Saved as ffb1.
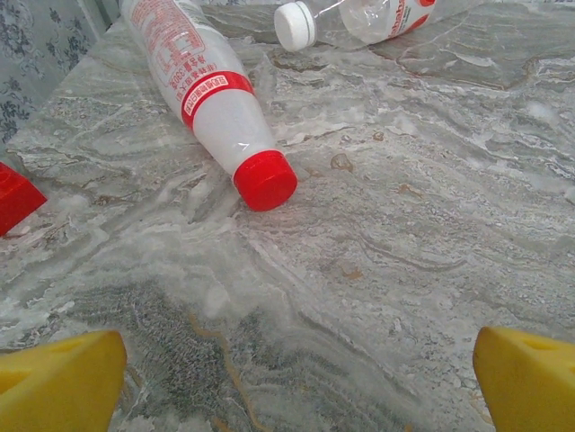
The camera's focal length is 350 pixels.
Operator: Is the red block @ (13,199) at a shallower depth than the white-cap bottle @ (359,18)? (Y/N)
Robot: Y
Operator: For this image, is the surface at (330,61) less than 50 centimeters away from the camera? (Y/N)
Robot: Y
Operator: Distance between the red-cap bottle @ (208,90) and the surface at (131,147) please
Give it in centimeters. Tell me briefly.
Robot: Approximately 7.9 centimeters.
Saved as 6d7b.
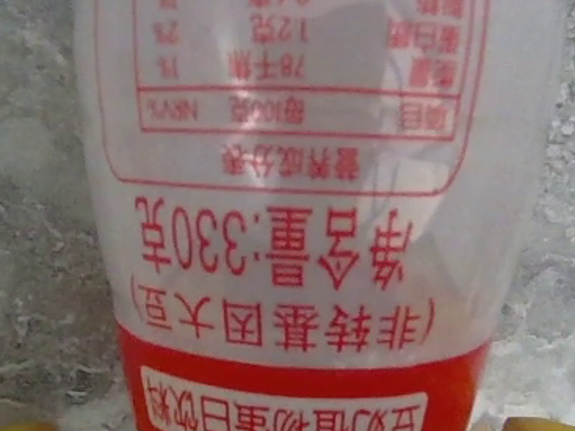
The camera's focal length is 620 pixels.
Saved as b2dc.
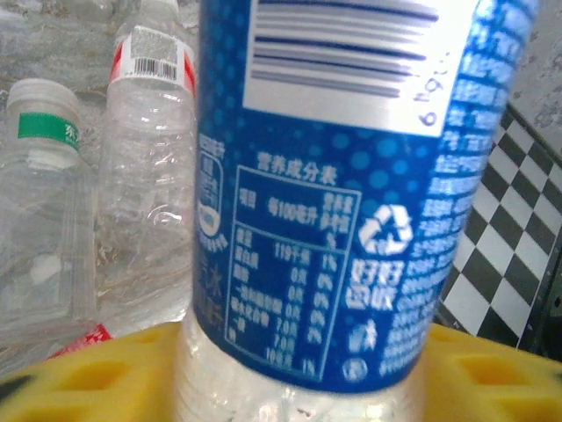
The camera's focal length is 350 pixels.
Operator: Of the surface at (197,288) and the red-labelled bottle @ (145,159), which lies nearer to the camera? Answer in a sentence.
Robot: That's the surface at (197,288).
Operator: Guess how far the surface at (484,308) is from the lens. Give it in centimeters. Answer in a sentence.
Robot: It's 30.6 centimeters away.
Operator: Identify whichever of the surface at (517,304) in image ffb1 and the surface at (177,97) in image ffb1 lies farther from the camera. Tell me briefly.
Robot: The surface at (177,97) in image ffb1, by depth.
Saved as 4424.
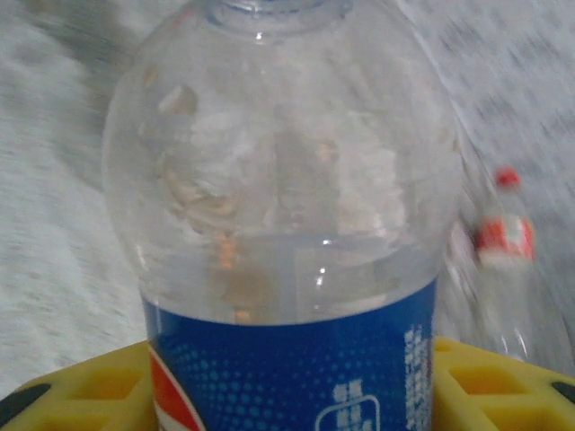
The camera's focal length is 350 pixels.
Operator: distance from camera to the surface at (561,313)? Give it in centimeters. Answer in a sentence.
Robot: Its depth is about 69.1 centimeters.
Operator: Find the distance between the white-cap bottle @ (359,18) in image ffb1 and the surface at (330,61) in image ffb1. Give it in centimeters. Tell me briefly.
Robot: 3.7 centimeters or so.
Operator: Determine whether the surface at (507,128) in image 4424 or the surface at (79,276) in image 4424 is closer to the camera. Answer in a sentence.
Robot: The surface at (79,276) in image 4424 sits closer.
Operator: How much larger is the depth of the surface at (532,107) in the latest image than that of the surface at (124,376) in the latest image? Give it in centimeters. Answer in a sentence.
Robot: It's 40.8 centimeters deeper.
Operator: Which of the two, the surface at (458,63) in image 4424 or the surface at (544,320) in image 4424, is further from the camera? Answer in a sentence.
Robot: That would be the surface at (544,320) in image 4424.
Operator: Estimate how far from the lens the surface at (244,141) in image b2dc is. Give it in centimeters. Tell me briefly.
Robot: Around 5.4 centimeters.
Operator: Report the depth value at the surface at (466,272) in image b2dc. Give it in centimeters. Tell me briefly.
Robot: Around 31.4 centimeters.
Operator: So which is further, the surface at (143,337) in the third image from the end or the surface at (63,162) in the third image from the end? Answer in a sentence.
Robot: The surface at (63,162) in the third image from the end is more distant.
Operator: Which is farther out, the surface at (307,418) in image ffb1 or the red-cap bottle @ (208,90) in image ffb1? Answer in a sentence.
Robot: It would be the red-cap bottle @ (208,90) in image ffb1.
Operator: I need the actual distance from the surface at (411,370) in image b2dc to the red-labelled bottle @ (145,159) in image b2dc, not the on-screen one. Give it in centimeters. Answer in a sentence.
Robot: They're about 21.0 centimeters apart.
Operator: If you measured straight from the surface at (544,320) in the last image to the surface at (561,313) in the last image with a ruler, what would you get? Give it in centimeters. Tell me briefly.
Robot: About 10.3 centimeters.
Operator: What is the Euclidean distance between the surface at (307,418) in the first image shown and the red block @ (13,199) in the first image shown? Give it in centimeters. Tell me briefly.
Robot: Estimated: 19.4 centimeters.
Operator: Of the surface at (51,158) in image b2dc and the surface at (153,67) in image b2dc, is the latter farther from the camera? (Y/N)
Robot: Y
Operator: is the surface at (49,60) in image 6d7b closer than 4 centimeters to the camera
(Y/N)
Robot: N
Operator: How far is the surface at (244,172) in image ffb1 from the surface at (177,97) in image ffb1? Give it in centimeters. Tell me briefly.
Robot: Just about 6.7 centimeters.
